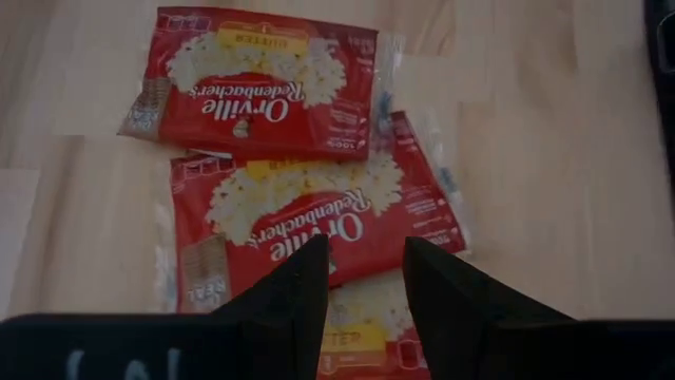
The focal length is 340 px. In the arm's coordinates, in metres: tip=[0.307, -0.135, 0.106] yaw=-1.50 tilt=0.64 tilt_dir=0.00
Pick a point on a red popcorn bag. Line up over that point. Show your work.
Red popcorn bag: at (268, 84)
Where the gripper would land: (351, 271)
Error right in the image ≈ -0.054 m
Error up in the image ≈ 0.121 m
Image right, in the arm's axes = (cos(yaw), sin(yaw)) = (cos(-1.50), sin(-1.50)) = (0.071, -0.997)
Image up, in the arm's axes = (-sin(yaw), cos(yaw)) = (0.997, 0.071)
Move = error right × image right + error up × image up = -0.054 × (0.071, -0.997) + 0.121 × (0.997, 0.071) = (0.117, 0.062) m
Target = tip + move = (0.307, -0.135) + (0.117, 0.062) = (0.424, -0.073) m
Distance to move = √(0.117² + 0.062²) = 0.132 m
Lined up to begin with (within 0.02 m)? 0.132 ≥ 0.02, so no
